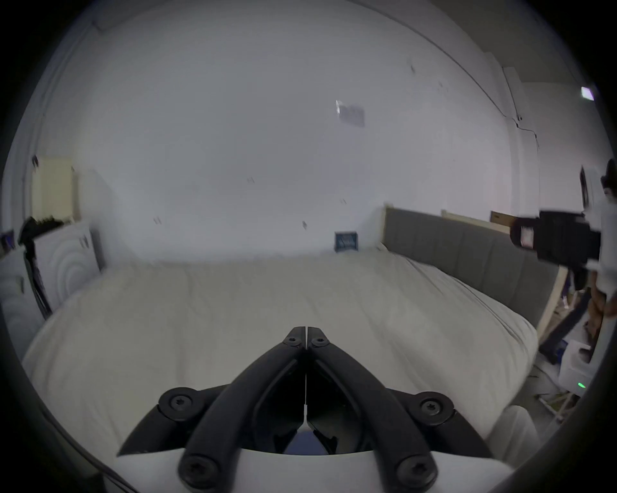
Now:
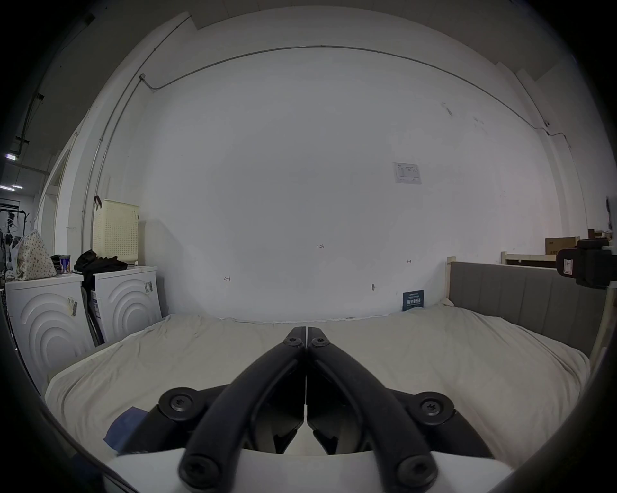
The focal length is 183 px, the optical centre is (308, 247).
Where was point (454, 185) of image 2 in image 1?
[401, 137]
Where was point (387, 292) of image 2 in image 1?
[318, 231]
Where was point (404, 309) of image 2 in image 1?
[337, 250]
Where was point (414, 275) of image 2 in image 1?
[347, 217]
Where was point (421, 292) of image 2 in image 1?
[355, 234]
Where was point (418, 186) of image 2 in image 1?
[361, 130]
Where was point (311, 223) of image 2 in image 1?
[242, 157]
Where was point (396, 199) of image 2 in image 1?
[334, 139]
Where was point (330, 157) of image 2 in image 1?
[270, 91]
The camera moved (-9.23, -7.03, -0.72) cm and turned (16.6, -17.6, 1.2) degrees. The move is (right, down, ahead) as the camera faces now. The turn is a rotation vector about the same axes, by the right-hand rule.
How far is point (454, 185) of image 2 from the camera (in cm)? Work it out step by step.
Match in image 1: (401, 137)
Lens distortion: too large to triangulate
Estimated depth ≈ 113.8 cm
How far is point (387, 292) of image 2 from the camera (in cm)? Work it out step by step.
Match in image 1: (318, 231)
Lens distortion: small
Corrected for the turn = (318, 231) rotated by (-16.6, 17.6, -1.2) degrees = (379, 285)
Disparity in x = 379 - 387 = -8 px, too small to triangulate
Estimated depth ≈ 114.0 cm
